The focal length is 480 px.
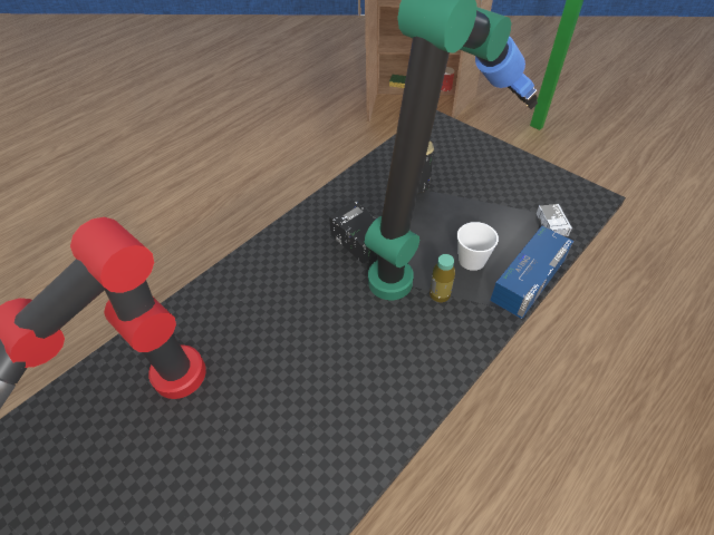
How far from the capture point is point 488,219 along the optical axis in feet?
3.724

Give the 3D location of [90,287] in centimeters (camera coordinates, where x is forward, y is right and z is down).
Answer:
(65.0, -35.8, 2.6)

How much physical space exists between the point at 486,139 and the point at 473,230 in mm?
406

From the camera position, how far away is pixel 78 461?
81.4 centimetres

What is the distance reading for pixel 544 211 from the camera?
110.7 centimetres

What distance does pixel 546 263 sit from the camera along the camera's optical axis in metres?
0.966

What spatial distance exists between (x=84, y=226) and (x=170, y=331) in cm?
20.9

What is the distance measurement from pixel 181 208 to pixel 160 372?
1488 millimetres

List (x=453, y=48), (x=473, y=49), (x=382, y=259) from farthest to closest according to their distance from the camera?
1. (x=382, y=259)
2. (x=473, y=49)
3. (x=453, y=48)

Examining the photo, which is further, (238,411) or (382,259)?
(382,259)

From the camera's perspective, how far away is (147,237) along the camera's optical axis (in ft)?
6.827

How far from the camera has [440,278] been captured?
0.933 m

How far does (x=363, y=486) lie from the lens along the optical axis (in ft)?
2.546

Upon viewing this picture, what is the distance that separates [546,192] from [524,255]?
0.289m

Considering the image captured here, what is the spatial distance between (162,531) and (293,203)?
160.2cm

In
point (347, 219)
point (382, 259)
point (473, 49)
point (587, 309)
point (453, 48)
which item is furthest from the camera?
point (587, 309)

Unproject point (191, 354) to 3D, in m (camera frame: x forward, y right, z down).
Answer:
(0.895, -0.307, 0.162)

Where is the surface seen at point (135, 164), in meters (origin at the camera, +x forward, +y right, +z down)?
(2.395, -1.098, -0.512)

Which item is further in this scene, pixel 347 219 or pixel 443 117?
pixel 443 117

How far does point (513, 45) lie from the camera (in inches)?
34.30

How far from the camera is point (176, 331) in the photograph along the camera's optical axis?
38.14 inches

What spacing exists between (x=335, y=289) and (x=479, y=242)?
33.0cm

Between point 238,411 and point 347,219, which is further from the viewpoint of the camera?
point 347,219
